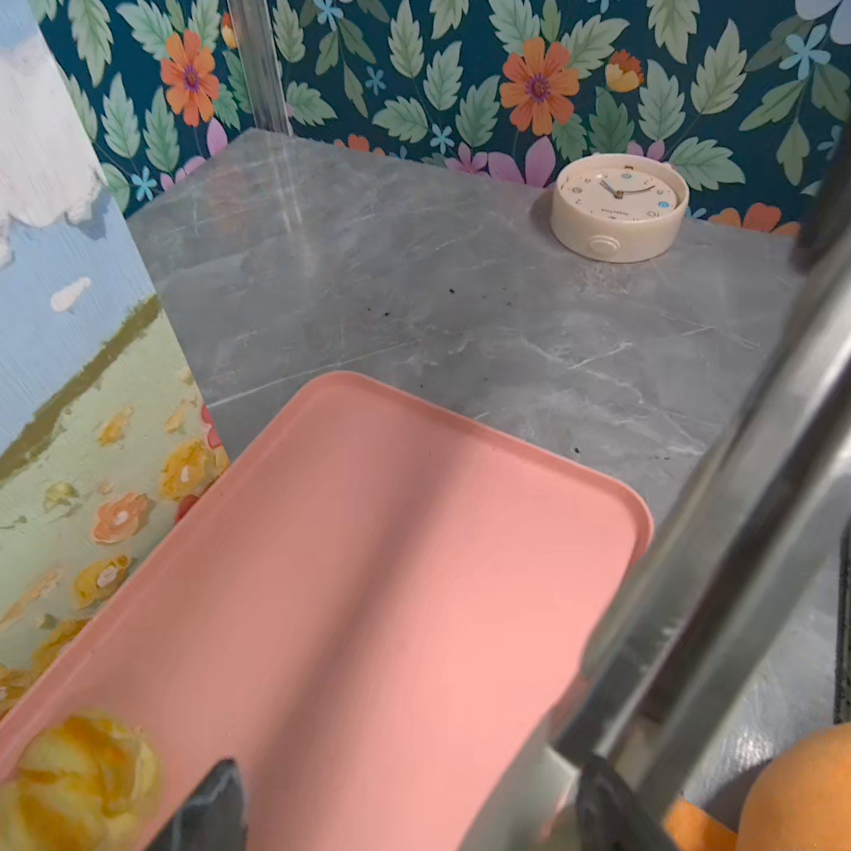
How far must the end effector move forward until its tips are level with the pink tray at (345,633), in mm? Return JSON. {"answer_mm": 189}
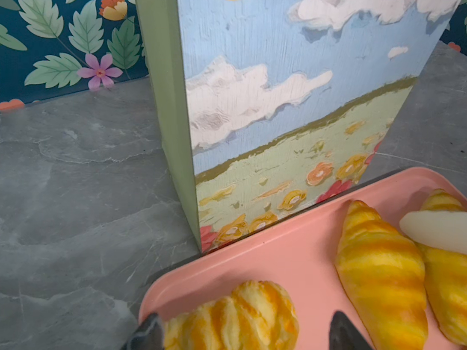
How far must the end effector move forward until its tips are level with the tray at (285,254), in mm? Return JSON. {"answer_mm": 162}
